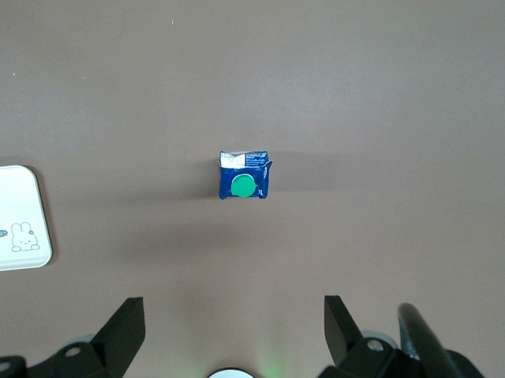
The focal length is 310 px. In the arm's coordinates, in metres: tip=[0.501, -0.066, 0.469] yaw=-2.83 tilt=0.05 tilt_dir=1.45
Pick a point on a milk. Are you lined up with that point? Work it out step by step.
Milk: at (244, 176)
Spot straight below the gripper: (251, 182)
Error right in the picture ≈ -0.005 m
Error up in the picture ≈ 0.039 m
Picture right, in the arm's axes = (cos(yaw), sin(yaw)) = (cos(-2.83), sin(-2.83)) = (-0.952, -0.307)
Picture up, in the arm's axes = (-sin(yaw), cos(yaw)) = (0.307, -0.952)
Move = error right × picture right + error up × picture up = -0.005 × (-0.952, -0.307) + 0.039 × (0.307, -0.952) = (0.017, -0.036) m
New position = tip + move = (0.501, -0.066) + (0.017, -0.036) = (0.518, -0.102) m
Length of the move = √(0.017² + (-0.036)²) = 0.040 m
Lined up (within 0.02 m)? 0.040 ≥ 0.02, so no
